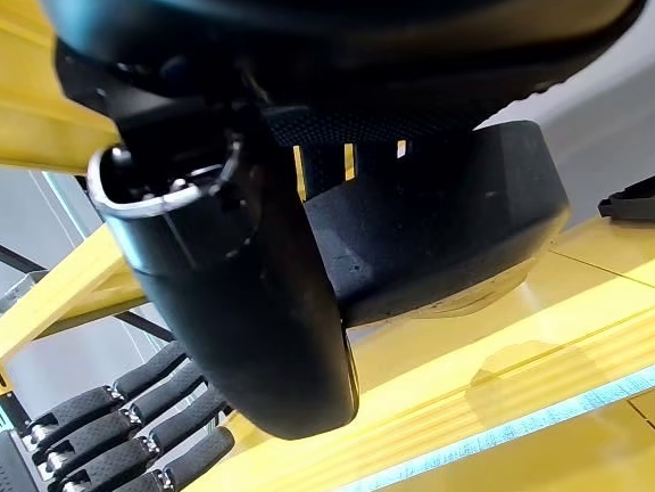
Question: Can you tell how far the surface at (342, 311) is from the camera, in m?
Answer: It's about 0.090 meters away.

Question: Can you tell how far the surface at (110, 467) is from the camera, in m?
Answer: It's about 0.173 meters away.

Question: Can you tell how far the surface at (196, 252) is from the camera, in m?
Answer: It's about 0.056 meters away.

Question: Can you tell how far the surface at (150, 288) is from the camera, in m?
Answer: It's about 0.062 meters away.

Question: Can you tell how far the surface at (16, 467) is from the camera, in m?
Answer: It's about 0.171 meters away.

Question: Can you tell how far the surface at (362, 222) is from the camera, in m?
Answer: It's about 0.094 meters away.

